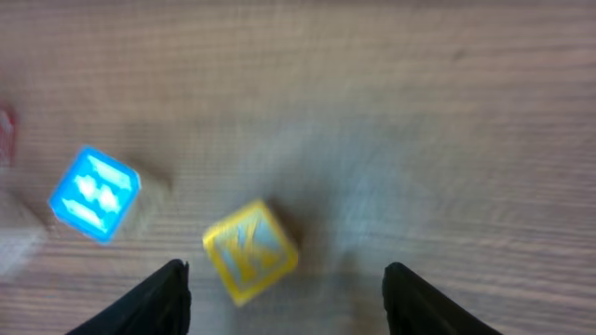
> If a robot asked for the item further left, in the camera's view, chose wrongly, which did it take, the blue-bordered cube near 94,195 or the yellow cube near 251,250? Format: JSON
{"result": "the yellow cube"}
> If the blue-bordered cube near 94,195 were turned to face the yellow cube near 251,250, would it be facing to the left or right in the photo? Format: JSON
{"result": "right"}
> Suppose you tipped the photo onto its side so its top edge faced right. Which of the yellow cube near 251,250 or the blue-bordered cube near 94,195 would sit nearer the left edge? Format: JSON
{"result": "the yellow cube"}
